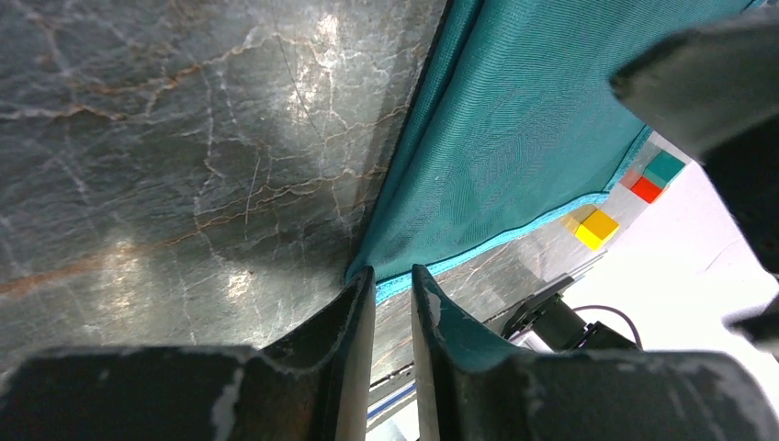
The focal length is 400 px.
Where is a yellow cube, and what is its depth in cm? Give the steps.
Position in the image: (596, 230)
Endpoints: (584, 243), (609, 217)
Size in the image = √((609 - 584)² + (243 - 217)²) = 36 px
Actual size ≈ 3.3 cm
Distance from the camera = focal length × actual size / size in the image = 400 × 3.3 / 36 = 36.7 cm
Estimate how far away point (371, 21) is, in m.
0.078
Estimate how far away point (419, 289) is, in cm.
11.5
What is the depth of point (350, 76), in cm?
8.4
